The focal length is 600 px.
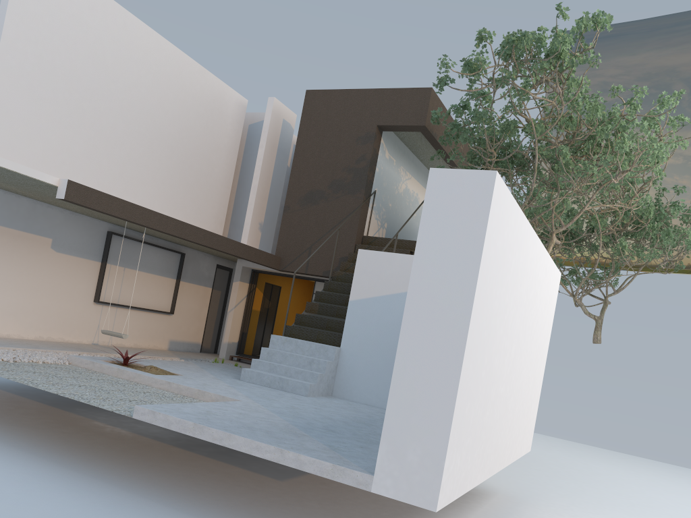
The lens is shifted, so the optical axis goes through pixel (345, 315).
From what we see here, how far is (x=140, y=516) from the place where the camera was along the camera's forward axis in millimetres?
4689

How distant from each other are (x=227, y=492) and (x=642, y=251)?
12.3m

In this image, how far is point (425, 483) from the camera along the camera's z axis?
4.06 meters

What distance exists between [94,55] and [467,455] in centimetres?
904

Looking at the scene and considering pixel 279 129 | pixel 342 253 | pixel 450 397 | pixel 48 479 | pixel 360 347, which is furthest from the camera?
pixel 279 129

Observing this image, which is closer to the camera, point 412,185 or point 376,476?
point 376,476

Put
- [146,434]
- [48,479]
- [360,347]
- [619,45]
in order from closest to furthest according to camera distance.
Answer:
[48,479] → [146,434] → [360,347] → [619,45]

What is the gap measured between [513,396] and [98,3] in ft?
29.6

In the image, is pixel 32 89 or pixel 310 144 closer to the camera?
pixel 32 89

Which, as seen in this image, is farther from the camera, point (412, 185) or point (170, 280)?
point (412, 185)

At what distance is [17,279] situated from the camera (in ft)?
30.2

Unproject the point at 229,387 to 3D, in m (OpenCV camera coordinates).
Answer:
(-1.50, 0.93, 7.68)

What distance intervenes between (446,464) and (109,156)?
28.8 ft

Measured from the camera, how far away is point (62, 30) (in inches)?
364

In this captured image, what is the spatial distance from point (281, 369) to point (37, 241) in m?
4.46

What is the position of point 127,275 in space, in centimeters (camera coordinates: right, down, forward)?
(-406, -74, 1112)

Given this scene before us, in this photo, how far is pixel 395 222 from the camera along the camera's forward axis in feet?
42.7

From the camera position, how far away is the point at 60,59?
929 cm

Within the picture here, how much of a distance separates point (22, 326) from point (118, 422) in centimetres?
284

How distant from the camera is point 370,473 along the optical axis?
4305 millimetres

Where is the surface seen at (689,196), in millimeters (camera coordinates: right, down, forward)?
(10990, -3795, 19043)

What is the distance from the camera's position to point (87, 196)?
781cm

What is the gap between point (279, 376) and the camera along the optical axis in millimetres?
8576
